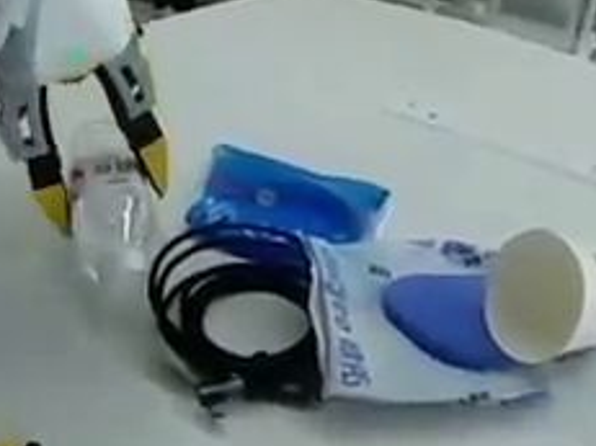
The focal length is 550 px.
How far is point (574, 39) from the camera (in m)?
2.098
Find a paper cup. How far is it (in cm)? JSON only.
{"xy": [558, 297], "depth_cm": 25.9}
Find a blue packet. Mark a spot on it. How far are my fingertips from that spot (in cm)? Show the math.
Where the fingertips would meet: at (369, 437), depth ≈ 12.8 cm
Blue packet: at (254, 189), depth ≈ 39.2 cm
Forward = object depth - fingertip depth = 39.2 - 12.8 = 26.4 cm
Right of the fingertips ≈ -6.2 cm
Down from the fingertips ≈ -7.4 cm
Distance = √(forward² + right² + down²) = √(26.4² + (-6.2)² + (-7.4)²) = 28.1 cm
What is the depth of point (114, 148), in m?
0.354
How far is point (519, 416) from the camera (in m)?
0.271
